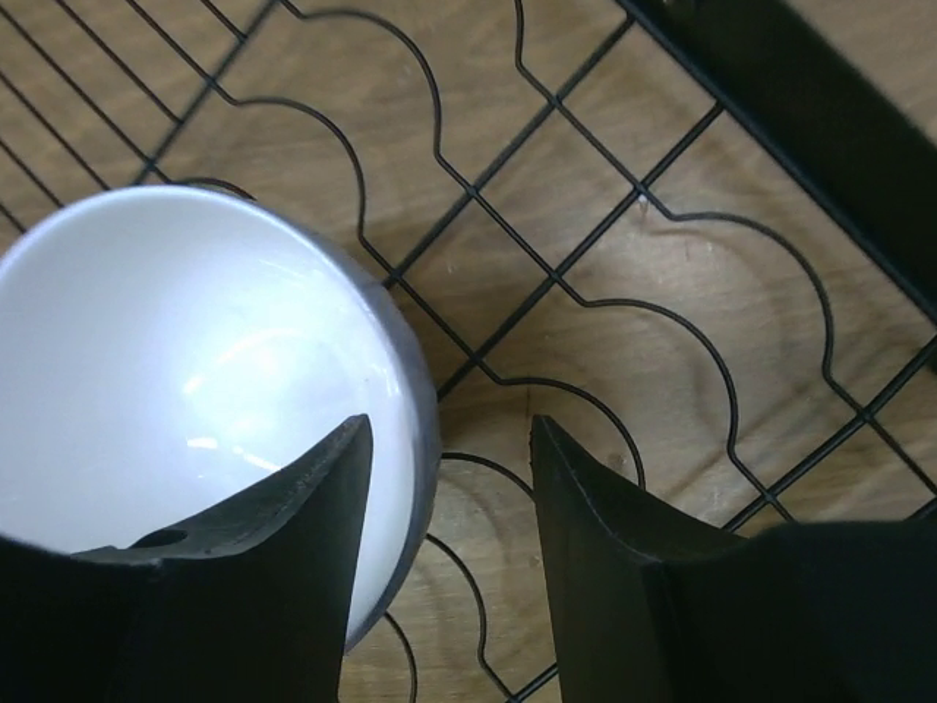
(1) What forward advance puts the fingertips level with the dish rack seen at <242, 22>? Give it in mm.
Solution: 147 millimetres
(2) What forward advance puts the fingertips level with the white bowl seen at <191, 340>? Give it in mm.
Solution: 32 millimetres
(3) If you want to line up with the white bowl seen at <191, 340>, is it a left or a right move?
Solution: left
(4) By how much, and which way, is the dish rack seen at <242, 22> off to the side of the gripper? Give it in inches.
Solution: 3.0 inches left
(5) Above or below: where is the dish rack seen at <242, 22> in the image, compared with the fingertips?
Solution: above
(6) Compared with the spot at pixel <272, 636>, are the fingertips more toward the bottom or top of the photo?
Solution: top
